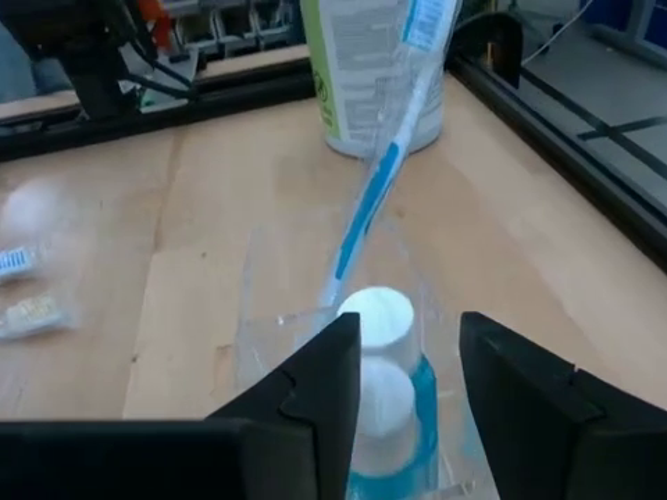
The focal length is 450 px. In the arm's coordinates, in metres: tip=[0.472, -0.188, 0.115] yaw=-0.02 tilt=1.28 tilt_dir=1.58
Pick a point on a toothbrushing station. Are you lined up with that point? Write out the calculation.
Toothbrushing station: at (382, 322)
Spot straight below the gripper: (411, 363)
Gap right in the image ≈ -0.007 m
Gap up in the image ≈ 0.010 m
Image right, in the arm's axes = (cos(yaw), sin(yaw)) = (cos(-0.02), sin(-0.02)) = (1.000, -0.020)
Image up, in the arm's axes = (-sin(yaw), cos(yaw)) = (0.020, 1.000)
Move = gap right × image right + gap up × image up = -0.007 × (1.000, -0.020) + 0.010 × (0.020, 1.000) = (-0.007, 0.010) m
New position = tip + move = (0.472, -0.188) + (-0.007, 0.010) = (0.465, -0.178) m
Length of the move = √((-0.007)² + 0.010²) = 0.012 m
Lined up (within 0.02 m)? 0.012 < 0.02, so yes
